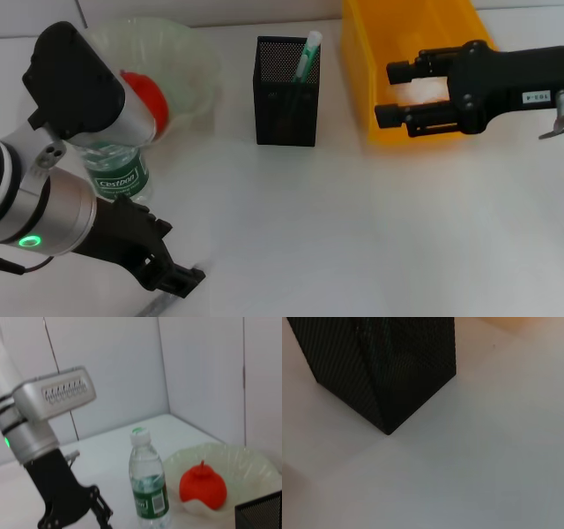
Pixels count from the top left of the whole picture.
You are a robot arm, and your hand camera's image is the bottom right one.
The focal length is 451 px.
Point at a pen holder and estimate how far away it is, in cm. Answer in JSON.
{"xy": [379, 348], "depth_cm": 23.9}
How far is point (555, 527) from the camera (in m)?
0.274
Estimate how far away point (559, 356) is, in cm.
33.8
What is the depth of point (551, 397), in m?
0.320
